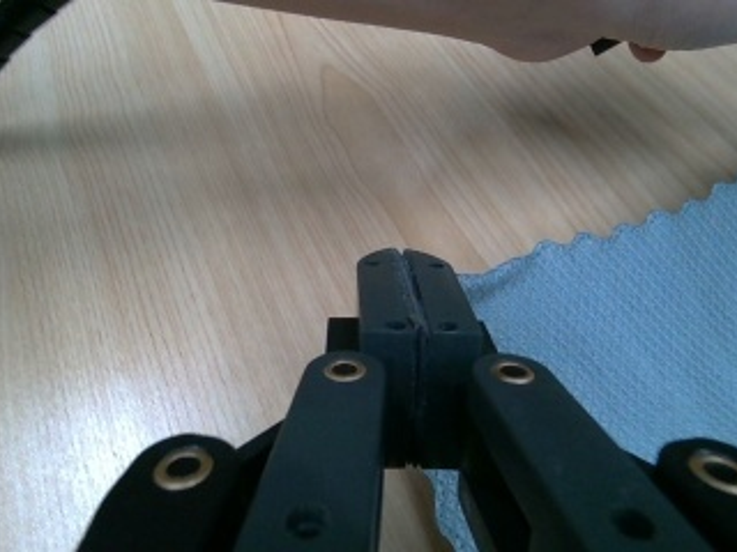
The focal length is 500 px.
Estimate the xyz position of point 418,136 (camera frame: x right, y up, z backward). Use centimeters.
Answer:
(1.9, 5.3, -19.2)

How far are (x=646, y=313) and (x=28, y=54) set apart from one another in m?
0.246

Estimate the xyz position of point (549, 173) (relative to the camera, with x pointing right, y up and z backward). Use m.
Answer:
(0.068, 0.039, -0.190)

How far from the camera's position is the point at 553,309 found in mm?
160

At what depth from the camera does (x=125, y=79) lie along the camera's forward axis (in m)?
0.191

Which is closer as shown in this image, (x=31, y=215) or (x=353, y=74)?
(x=31, y=215)

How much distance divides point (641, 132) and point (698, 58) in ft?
0.226

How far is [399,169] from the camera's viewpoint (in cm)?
18.3

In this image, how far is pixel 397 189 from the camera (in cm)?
17.8

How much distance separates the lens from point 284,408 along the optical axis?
13.6 cm

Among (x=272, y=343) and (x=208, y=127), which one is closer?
(x=272, y=343)

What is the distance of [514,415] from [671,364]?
0.118 m

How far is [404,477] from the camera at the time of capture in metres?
0.124

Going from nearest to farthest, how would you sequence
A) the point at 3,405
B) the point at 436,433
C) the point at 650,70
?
1. the point at 436,433
2. the point at 3,405
3. the point at 650,70

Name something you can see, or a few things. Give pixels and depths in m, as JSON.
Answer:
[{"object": "cloth", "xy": [675, 323], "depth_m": 0.162}]

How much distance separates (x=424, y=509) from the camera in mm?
120

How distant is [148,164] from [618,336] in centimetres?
16.6

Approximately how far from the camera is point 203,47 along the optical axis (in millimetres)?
206
